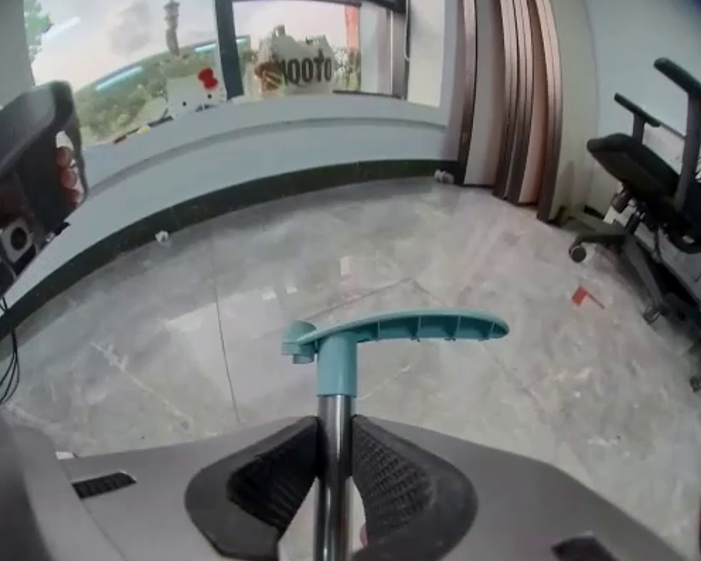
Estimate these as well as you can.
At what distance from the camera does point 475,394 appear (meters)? 0.271 m
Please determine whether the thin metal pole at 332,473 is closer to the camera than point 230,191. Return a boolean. true
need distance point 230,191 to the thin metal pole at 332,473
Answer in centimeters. 91.4 cm
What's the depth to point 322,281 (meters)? 0.457 m
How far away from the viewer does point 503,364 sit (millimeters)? 307 mm
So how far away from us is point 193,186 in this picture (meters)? 0.653 m
